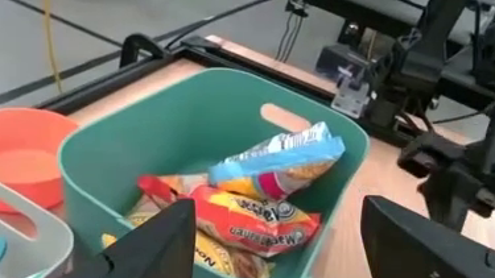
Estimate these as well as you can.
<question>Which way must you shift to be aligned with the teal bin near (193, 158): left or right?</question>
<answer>left</answer>
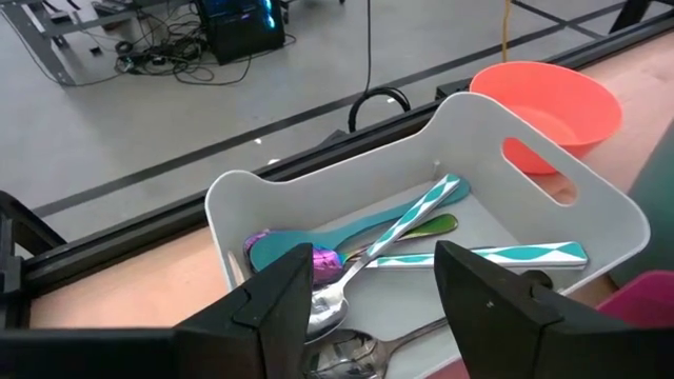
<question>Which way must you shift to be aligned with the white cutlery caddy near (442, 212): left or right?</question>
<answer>right</answer>
